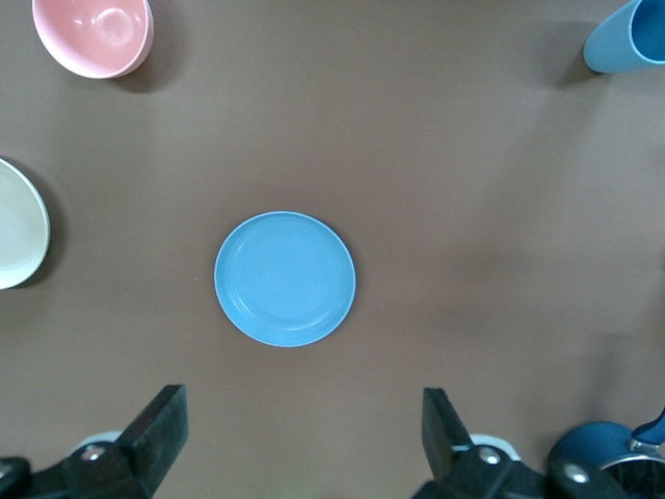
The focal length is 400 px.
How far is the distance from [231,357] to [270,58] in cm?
43.1

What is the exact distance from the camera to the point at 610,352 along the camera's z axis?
0.595 m

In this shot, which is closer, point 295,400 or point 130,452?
point 130,452

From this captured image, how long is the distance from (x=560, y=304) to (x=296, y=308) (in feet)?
1.261

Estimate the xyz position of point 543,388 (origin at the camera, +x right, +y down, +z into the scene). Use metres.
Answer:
(0.319, 0.210, 0.610)

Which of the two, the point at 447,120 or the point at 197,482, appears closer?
the point at 447,120

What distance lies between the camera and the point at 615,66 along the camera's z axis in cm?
47.7

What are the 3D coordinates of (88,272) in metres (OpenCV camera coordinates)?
(-0.367, 0.032, 0.595)

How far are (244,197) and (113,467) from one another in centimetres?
48.6

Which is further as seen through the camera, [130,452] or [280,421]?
[280,421]

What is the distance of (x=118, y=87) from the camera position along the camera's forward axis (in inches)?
21.18

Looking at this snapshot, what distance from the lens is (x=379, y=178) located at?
55.2 centimetres

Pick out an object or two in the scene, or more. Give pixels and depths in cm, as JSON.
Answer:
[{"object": "blue plate", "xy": [286, 279], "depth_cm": 58.2}]

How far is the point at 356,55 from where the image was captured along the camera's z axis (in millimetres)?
520

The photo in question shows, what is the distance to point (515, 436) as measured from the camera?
2.060 ft

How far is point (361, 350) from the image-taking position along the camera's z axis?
0.606m

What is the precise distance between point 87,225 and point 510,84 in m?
0.618

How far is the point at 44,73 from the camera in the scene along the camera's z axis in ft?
1.762
